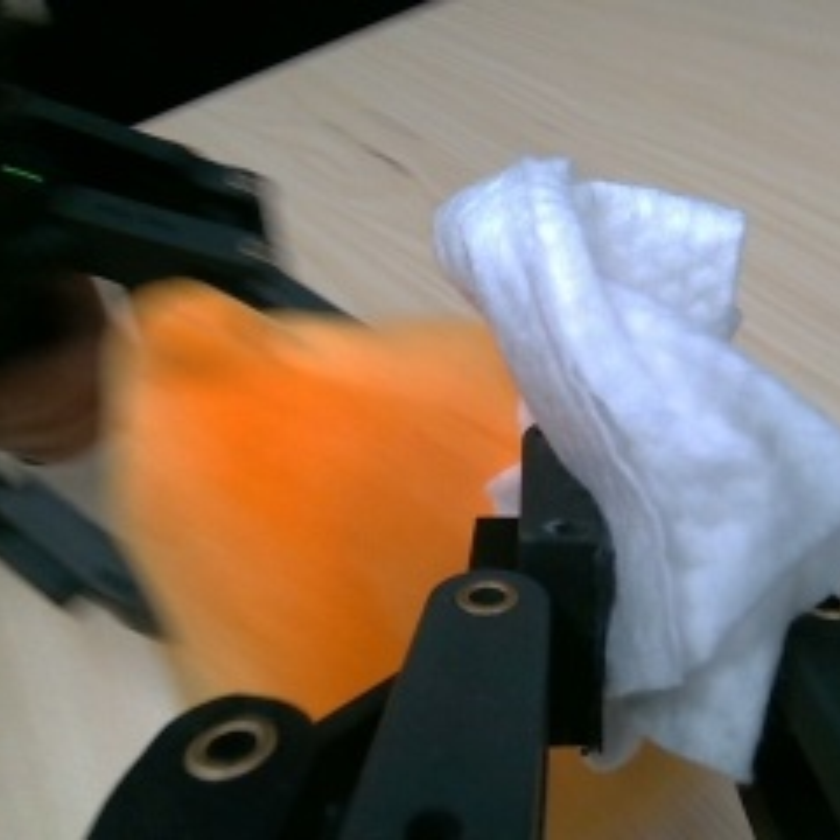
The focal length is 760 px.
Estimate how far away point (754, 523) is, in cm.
6.7
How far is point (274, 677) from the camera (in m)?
0.100
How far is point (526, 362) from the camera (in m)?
0.083
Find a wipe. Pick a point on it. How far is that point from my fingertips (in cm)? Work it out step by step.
Where the fingertips would meet: at (594, 464), depth ≈ 11.2 cm
Wipe: at (750, 498), depth ≈ 6.8 cm
Ahead = object depth - fingertip depth = 6.8 - 11.2 = -4.4 cm
Right of the fingertips ≈ 1.1 cm
Down from the fingertips ≈ 0.1 cm
Total distance = √(ahead² + right² + down²) = √((-4.4)² + 1.1² + 0.1²) = 4.5 cm
